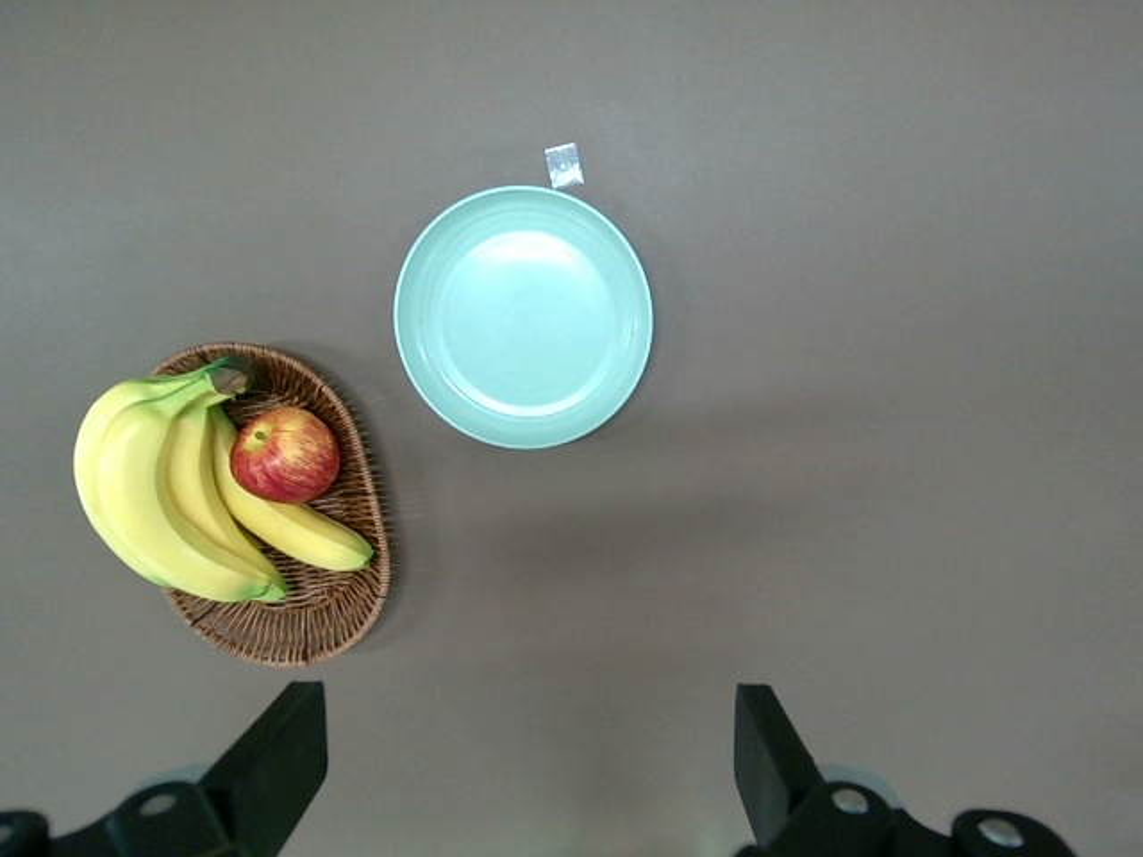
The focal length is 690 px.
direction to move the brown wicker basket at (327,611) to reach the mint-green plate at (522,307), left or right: right
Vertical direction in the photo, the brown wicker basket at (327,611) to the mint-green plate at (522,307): up.
